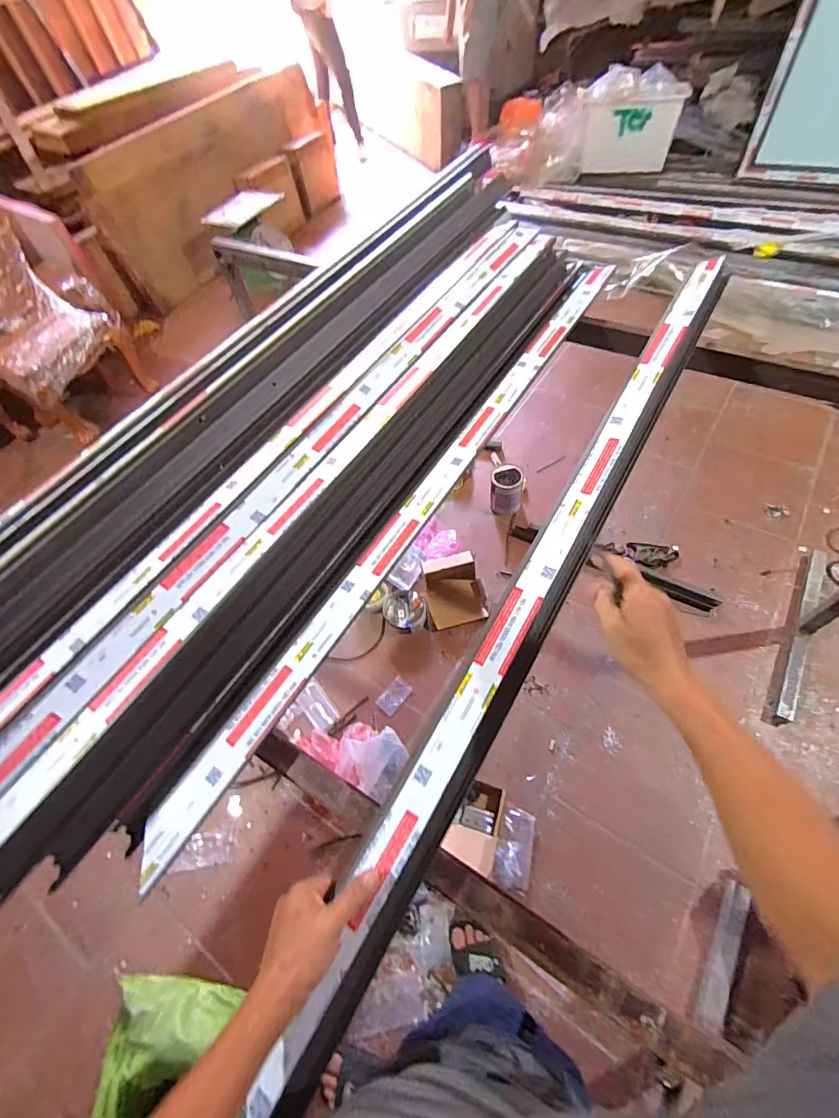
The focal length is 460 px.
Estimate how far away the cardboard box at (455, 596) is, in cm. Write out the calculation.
Edges: (444, 557), (461, 626)
True span ≈ 24.9 cm
Span in pixels = √((461 − 444)² + (626 − 557)²) = 71 px
Distance from the camera = focal length × true span ÷ span in pixels = 460 × 24.9 ÷ 71 = 161.3 cm
